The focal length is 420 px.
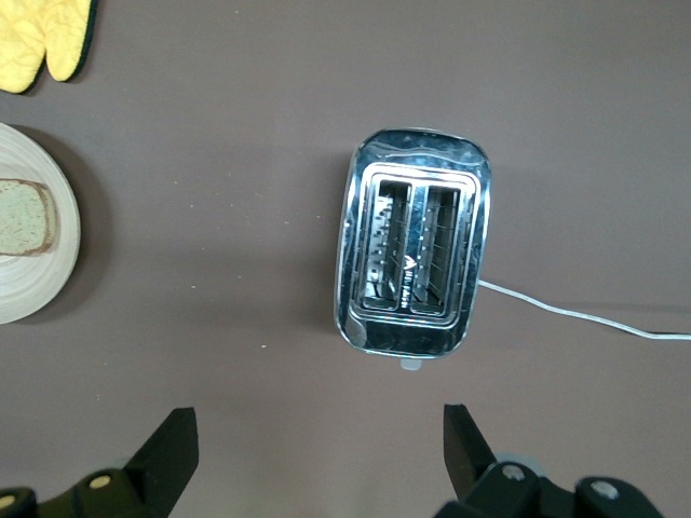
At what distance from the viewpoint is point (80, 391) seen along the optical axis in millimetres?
670

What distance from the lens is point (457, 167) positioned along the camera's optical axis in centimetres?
43.2

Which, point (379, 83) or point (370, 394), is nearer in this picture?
point (379, 83)

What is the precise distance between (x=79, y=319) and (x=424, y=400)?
1.843 feet

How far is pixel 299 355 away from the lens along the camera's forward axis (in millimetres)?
654

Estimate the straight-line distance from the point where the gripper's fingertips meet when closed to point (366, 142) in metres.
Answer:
0.331

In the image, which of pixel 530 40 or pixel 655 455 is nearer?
pixel 530 40

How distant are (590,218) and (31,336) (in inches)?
34.89

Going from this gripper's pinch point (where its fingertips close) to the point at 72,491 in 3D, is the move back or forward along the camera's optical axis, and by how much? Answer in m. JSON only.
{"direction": "back", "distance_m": 0.062}

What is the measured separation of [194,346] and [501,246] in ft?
1.633

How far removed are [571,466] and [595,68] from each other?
61.3 cm

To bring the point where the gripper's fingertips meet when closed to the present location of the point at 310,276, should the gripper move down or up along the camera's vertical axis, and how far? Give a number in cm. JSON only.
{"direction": "up", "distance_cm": 3.5}

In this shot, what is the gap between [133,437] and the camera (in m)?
0.678

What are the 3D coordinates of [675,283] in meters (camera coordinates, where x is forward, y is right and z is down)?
(0.627, 0.496, 0.034)

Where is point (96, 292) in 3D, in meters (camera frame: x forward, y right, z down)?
(0.650, -0.395, 0.051)

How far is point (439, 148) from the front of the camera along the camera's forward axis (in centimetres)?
43.3

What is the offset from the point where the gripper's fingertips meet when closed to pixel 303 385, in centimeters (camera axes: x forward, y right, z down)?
(49.6, -5.9, 13.8)

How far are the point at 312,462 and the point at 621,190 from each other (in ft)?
2.086

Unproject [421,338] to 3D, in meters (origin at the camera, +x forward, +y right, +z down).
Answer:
(0.463, 0.081, 0.086)

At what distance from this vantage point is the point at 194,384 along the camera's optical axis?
66.4 cm

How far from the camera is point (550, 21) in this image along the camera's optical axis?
1.918 ft

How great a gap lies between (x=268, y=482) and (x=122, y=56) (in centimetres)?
69.8

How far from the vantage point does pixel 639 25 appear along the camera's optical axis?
0.583 m

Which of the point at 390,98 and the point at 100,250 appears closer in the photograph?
the point at 390,98

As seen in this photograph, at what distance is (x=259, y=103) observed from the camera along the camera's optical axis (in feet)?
1.993
